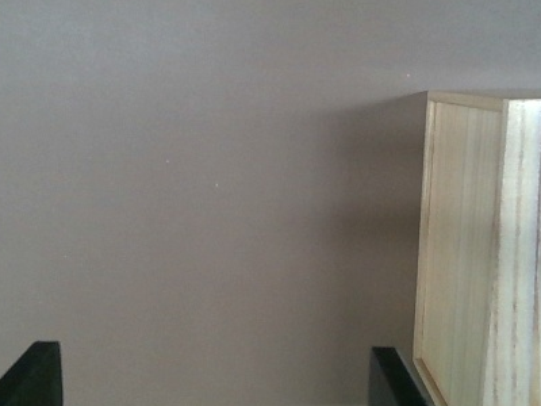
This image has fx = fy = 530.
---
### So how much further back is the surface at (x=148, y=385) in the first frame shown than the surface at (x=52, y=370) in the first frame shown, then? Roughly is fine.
55 cm

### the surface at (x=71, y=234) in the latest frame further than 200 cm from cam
No

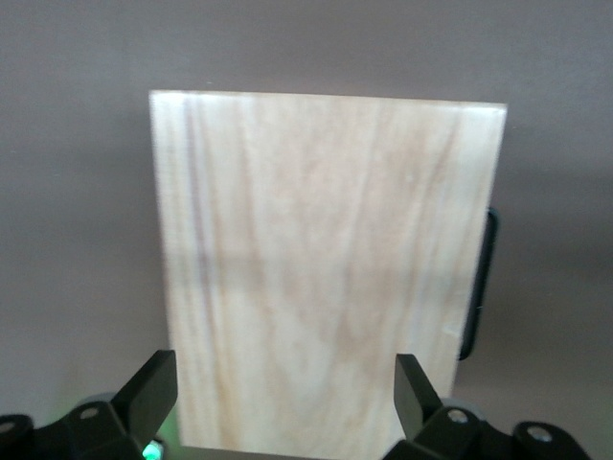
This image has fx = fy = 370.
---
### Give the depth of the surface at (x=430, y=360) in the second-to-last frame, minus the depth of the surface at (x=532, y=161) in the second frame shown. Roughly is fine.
16 cm

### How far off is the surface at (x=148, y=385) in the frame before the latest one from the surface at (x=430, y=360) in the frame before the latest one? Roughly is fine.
36 cm

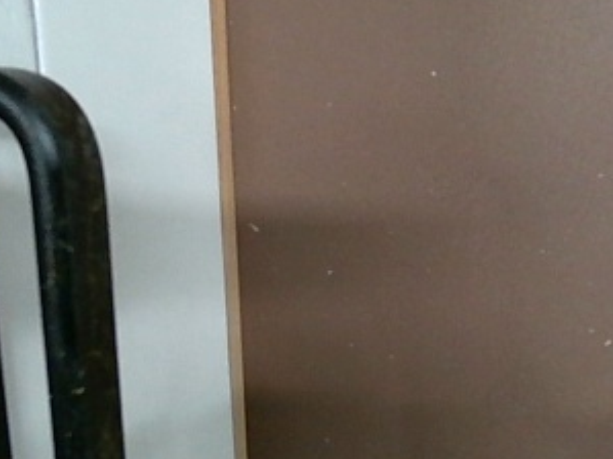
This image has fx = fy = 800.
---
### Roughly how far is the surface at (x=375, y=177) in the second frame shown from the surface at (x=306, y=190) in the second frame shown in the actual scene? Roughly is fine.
5 cm

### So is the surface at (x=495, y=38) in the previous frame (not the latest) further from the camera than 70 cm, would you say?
No

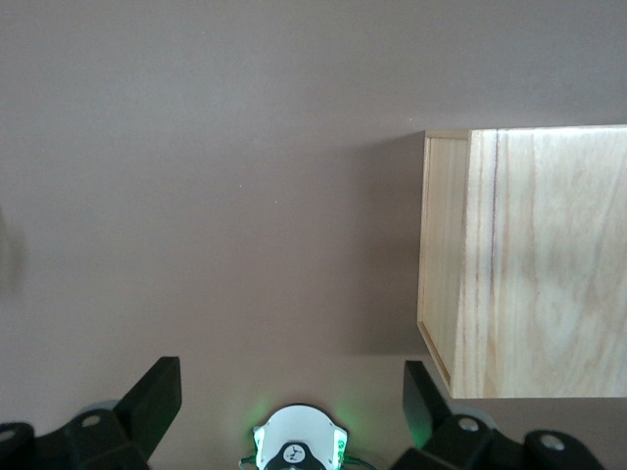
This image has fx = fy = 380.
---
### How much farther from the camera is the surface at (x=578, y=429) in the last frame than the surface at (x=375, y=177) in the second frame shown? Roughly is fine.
47 cm

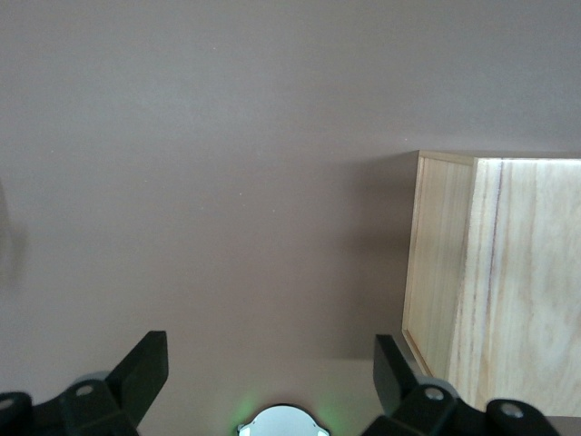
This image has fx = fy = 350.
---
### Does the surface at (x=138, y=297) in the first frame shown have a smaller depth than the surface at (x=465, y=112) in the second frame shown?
No

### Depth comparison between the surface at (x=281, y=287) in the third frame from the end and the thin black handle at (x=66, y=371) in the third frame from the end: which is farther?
The surface at (x=281, y=287) in the third frame from the end

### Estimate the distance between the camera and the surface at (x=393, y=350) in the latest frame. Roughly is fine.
13 cm

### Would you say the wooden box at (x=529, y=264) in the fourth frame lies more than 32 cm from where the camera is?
Yes

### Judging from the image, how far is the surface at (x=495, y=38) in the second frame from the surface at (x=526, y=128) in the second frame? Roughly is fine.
11 cm

